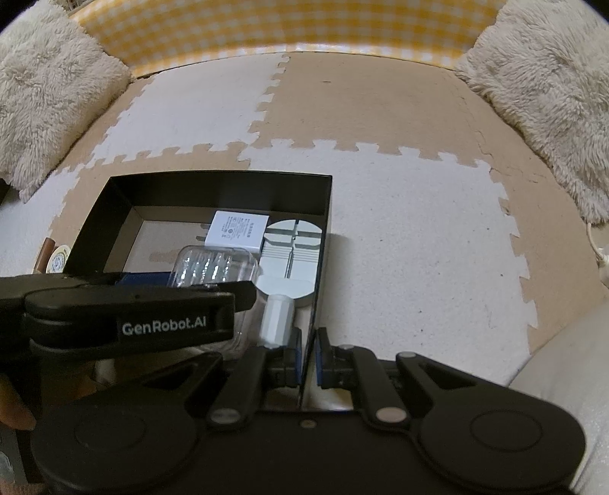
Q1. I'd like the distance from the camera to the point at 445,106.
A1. Somewhere near 326 mm.

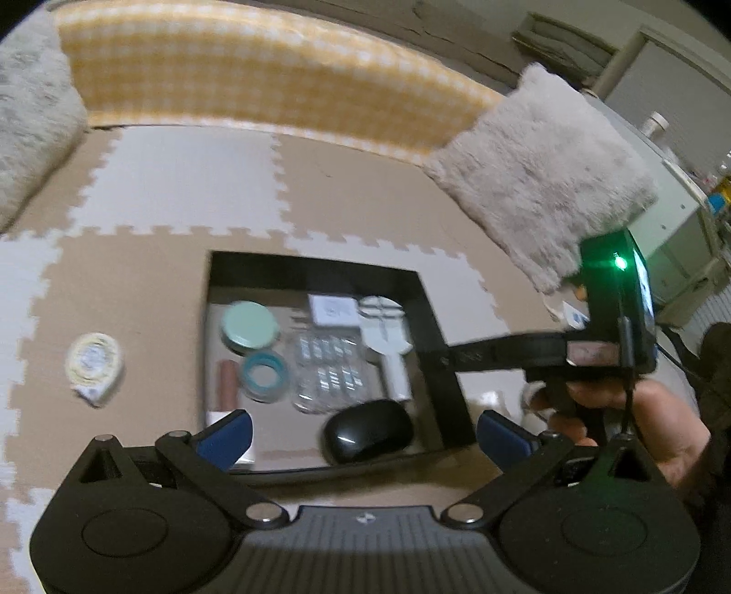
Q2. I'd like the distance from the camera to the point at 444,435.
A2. Somewhere near 277 mm.

